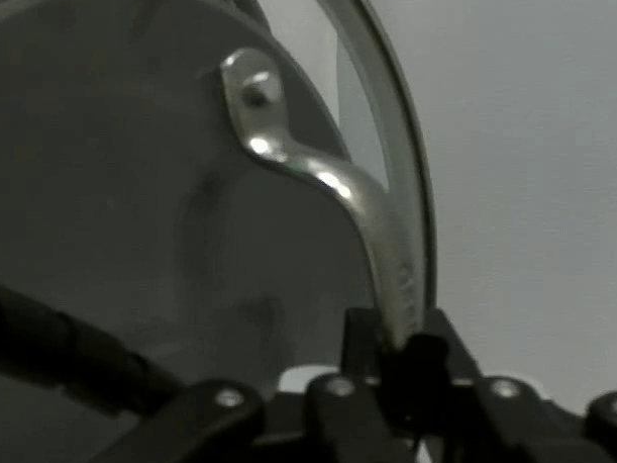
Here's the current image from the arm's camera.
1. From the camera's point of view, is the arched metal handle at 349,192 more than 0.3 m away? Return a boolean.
false
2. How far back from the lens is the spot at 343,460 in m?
0.10 m
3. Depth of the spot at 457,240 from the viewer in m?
0.42 m
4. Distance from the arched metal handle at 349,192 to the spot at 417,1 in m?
0.28 m
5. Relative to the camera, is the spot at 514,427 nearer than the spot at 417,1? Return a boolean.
true
